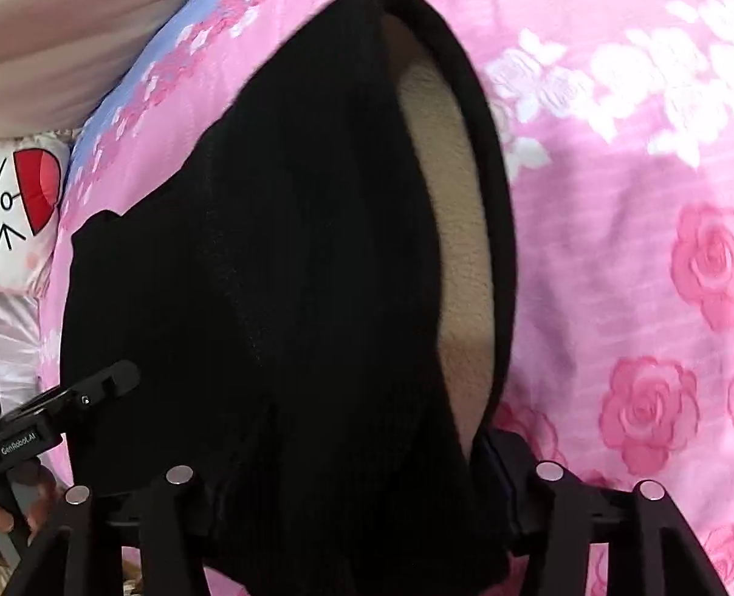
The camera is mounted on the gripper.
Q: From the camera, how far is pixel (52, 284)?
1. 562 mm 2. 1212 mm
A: 1
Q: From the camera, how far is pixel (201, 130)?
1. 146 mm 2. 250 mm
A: 2
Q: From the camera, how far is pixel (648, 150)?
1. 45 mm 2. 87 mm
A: 2
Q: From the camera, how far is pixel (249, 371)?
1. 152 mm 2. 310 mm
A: 1
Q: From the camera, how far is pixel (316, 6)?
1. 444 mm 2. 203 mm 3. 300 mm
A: 2
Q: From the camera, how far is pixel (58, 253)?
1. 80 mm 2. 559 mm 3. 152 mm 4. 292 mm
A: 2
